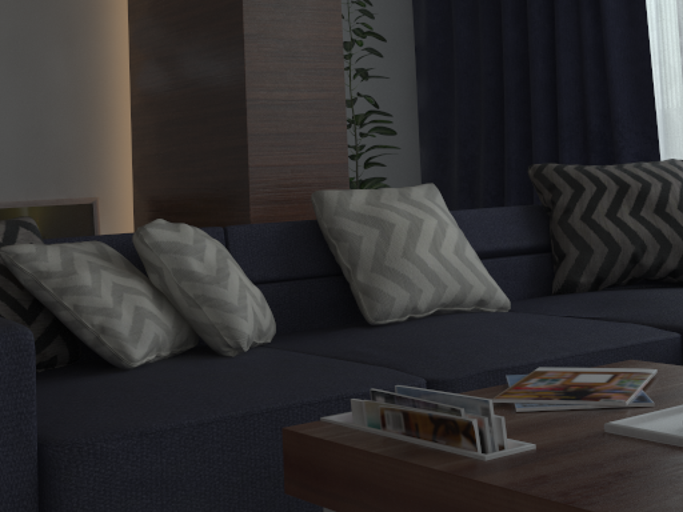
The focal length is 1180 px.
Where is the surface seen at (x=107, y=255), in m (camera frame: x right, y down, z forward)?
(-0.57, -0.01, 2.93)

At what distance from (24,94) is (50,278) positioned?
2650mm

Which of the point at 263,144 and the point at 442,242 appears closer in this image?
the point at 442,242

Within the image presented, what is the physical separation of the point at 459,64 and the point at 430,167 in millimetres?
589

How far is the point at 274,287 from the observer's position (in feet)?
11.1

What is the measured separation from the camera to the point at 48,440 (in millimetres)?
2175

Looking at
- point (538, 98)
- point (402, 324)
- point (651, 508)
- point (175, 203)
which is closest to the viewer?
point (651, 508)

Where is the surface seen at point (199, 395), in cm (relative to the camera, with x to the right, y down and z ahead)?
(-28, 27, 240)

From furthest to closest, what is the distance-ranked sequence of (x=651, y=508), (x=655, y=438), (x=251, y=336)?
(x=251, y=336)
(x=655, y=438)
(x=651, y=508)

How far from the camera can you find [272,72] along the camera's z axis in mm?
4500

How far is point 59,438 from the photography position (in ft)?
7.13

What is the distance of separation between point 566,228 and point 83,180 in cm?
238

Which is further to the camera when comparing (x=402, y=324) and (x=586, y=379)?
(x=402, y=324)

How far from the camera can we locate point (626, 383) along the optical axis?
6.68ft

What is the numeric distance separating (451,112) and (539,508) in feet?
15.5

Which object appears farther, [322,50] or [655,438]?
[322,50]

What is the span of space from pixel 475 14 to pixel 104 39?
182 centimetres

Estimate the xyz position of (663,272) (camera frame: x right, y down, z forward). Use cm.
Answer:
(105, 6, 385)

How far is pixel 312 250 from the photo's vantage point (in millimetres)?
3476

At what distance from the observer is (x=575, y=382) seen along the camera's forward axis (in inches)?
81.7

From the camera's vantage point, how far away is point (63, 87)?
17.2ft

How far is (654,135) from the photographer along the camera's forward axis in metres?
4.91

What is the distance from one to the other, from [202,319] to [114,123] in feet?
8.94
